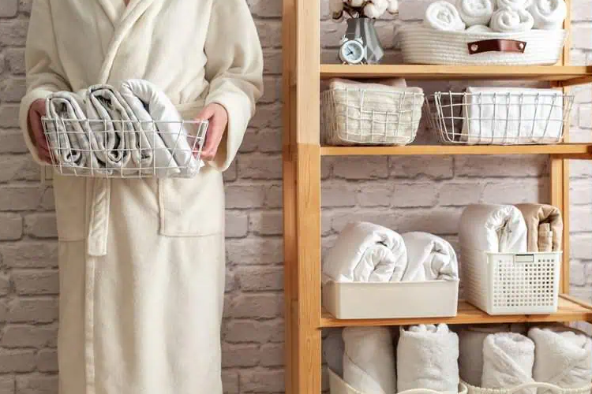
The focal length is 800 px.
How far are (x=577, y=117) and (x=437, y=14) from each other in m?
0.61

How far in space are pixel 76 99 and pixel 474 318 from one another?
42.6 inches

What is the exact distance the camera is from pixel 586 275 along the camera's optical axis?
2368 mm

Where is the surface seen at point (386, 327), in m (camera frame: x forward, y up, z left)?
(2.10, -0.34, -0.23)

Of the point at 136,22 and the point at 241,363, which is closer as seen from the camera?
the point at 136,22

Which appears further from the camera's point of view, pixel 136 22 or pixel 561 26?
pixel 561 26

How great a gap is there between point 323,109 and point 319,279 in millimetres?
451

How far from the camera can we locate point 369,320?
196 centimetres

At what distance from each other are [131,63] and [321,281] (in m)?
0.76

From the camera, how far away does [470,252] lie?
2.10 m

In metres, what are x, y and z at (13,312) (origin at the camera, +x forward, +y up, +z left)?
(2.22, -0.32, 0.78)

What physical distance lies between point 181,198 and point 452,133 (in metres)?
0.69

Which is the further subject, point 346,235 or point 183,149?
point 346,235

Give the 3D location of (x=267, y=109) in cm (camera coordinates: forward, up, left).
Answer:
(224, 25, 8)

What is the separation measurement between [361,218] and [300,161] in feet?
1.46

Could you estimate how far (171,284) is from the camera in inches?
75.0

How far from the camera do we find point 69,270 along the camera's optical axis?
75.3 inches

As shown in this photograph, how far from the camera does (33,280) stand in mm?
2217

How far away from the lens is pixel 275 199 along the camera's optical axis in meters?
2.26

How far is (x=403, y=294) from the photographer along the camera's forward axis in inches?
77.1

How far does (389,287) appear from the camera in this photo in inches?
76.8
